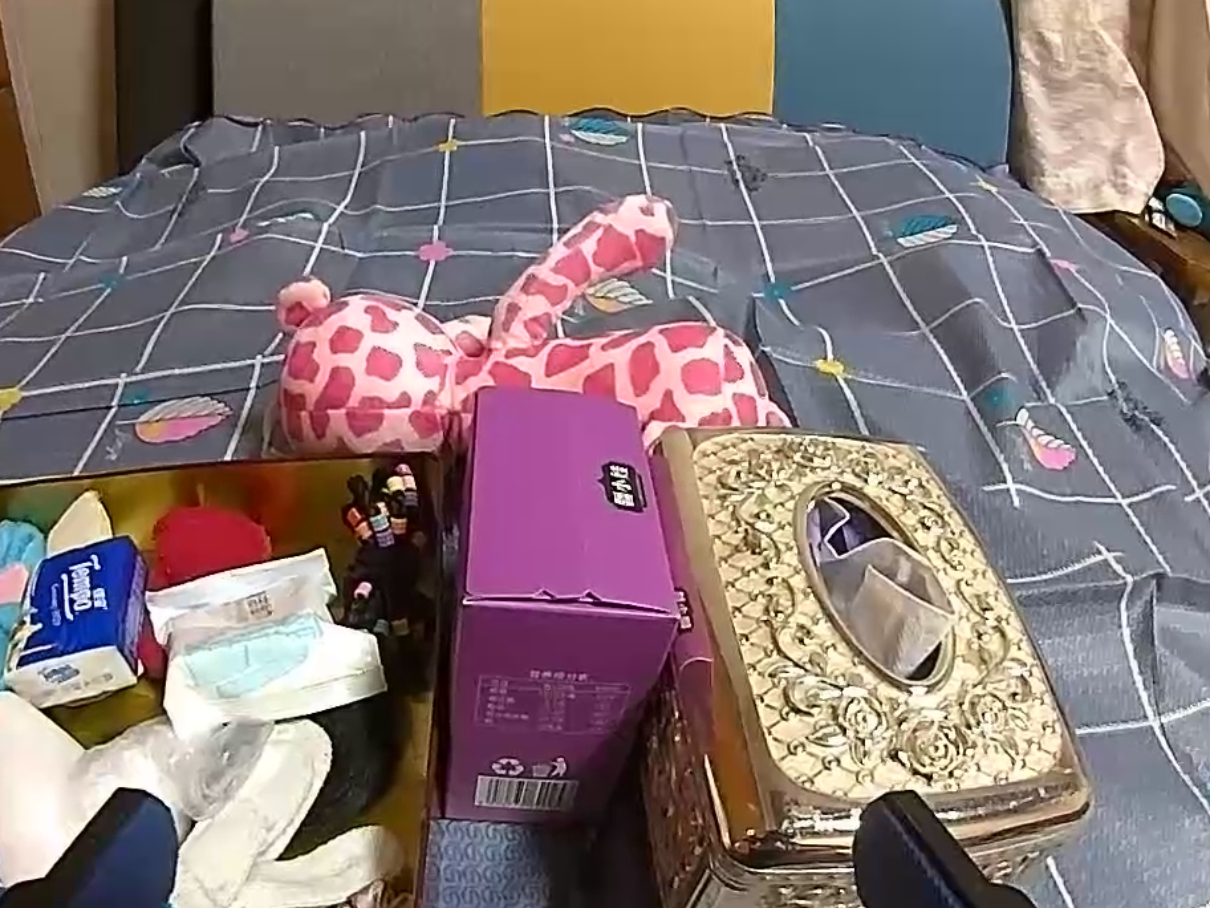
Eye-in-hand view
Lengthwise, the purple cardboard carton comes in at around 151mm.
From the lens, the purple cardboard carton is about 213mm away.
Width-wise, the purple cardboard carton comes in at 61mm.
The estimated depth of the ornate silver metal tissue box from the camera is 204mm.
